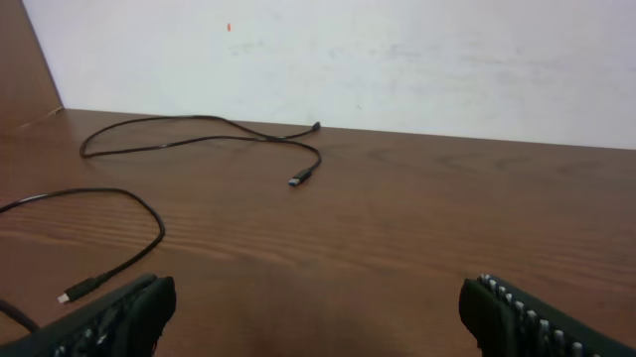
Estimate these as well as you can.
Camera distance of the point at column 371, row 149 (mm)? about 544 mm
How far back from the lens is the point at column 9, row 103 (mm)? about 542 mm
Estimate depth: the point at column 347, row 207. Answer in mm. about 406 mm
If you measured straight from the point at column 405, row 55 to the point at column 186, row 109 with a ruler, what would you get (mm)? about 415 mm
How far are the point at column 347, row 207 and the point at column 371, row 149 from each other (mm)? about 171 mm
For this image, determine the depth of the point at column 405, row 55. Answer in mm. about 540 mm
